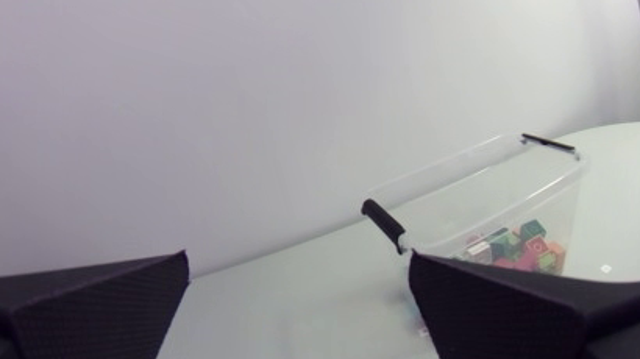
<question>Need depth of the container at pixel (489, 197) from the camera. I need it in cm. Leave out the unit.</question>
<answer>52.6</answer>
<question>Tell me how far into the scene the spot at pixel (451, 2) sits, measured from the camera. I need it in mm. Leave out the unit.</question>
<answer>702</answer>
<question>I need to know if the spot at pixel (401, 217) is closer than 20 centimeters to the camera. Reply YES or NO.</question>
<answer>NO</answer>
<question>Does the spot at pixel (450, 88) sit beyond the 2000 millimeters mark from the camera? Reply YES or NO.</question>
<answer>NO</answer>
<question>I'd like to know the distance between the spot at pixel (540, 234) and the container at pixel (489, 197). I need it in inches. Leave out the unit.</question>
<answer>6.2</answer>
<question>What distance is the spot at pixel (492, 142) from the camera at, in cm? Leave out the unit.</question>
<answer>51.2</answer>
